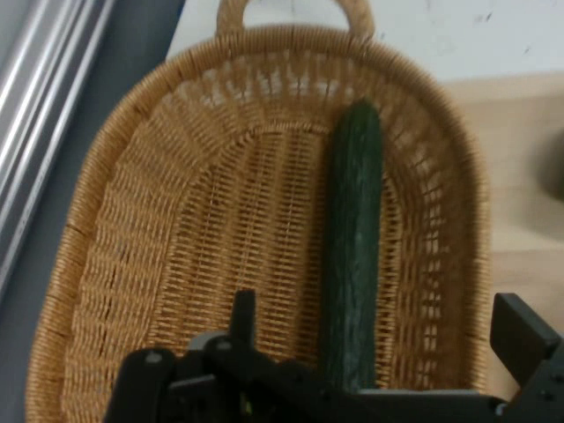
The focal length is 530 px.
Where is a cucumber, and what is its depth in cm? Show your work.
Pixel: (352, 256)
Edges: (323, 243), (379, 246)
Size in pixels = √((379 - 323)² + (246 - 243)²) = 56 px
Physical size ≈ 3.6 cm
Depth = focal length × physical size / size in pixels = 530 × 3.6 / 56 = 34.1 cm
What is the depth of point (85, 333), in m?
0.35
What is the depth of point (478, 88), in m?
0.41
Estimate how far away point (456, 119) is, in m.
0.34
